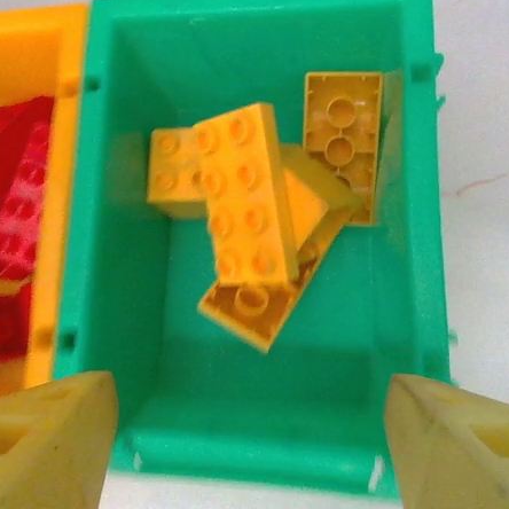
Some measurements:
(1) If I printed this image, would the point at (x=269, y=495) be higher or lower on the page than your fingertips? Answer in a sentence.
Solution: The point at (x=269, y=495) is lower in the image.
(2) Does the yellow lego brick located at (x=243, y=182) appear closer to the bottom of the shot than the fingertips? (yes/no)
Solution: No.
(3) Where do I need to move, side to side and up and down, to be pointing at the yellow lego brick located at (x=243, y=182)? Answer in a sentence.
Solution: Jog 0.3 cm left and 1.6 cm up.
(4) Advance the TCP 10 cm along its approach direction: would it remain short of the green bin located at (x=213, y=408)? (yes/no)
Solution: No
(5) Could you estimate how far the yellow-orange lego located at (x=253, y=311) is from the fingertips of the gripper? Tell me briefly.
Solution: roughly 7.9 cm
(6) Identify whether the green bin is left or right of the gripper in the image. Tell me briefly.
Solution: Looks like left.
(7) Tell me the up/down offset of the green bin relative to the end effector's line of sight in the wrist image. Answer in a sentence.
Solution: Moving 8.4 cm down aligns it.
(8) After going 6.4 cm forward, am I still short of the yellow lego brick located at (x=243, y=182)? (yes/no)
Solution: Yes
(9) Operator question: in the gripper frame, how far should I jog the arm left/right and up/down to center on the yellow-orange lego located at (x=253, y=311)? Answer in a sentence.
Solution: You'd move 0.1 cm right and 3.2 cm down.
